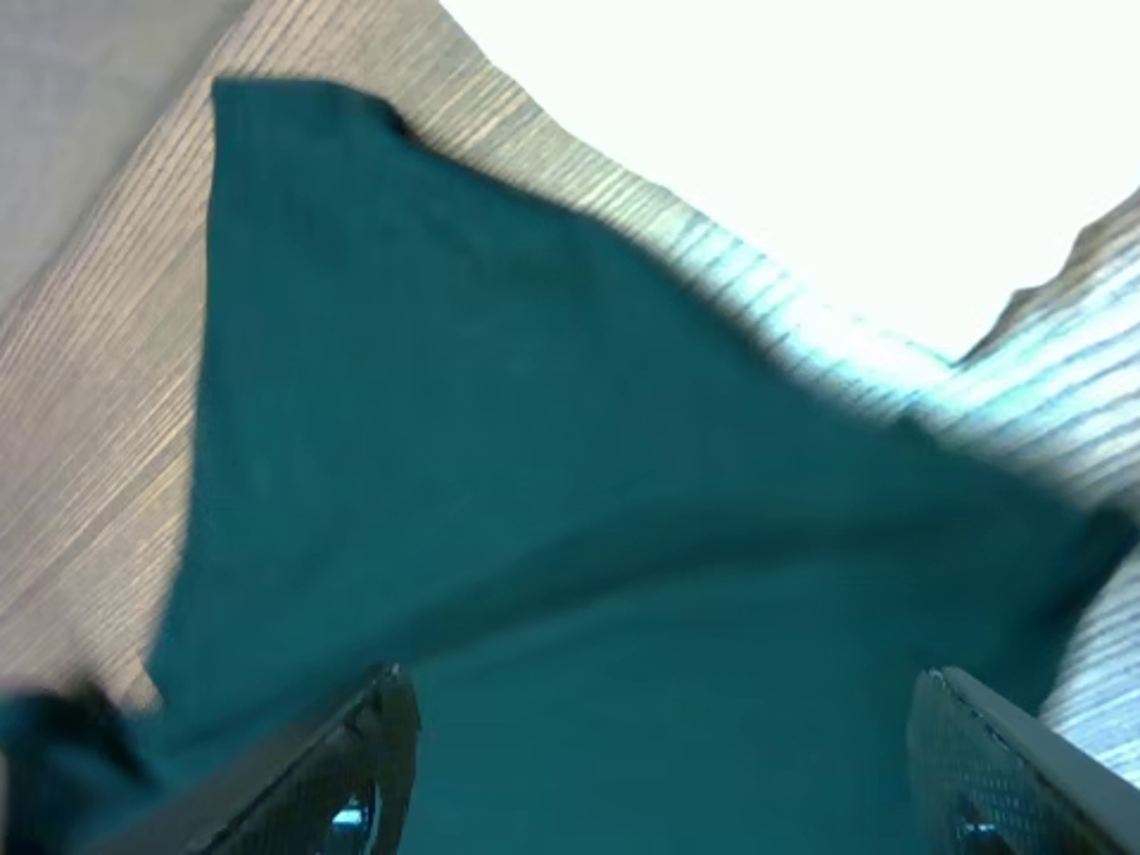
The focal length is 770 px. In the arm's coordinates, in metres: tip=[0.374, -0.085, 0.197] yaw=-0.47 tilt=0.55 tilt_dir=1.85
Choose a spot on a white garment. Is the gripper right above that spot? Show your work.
White garment: at (908, 138)
Where the gripper would land: (878, 504)
Gap right in the image ~ 0.015 m
Gap up in the image ~ 0.111 m
Image right, in the arm's axes = (cos(yaw), sin(yaw)) = (cos(-0.47), sin(-0.47)) = (0.892, -0.453)
Image up, in the arm's axes = (-sin(yaw), cos(yaw)) = (0.453, 0.892)
Move = gap right * image right + gap up * image up = 0.015 * (0.892, -0.453) + 0.111 * (0.453, 0.892) = (0.064, 0.092) m
Target = tip + move = (0.374, -0.085) + (0.064, 0.092) = (0.438, 0.007) m
Length of the move = sqrt(0.064**2 + 0.092**2) = 0.112 m
Lined up (within 0.02 m)? 0.112 >= 0.02, so no
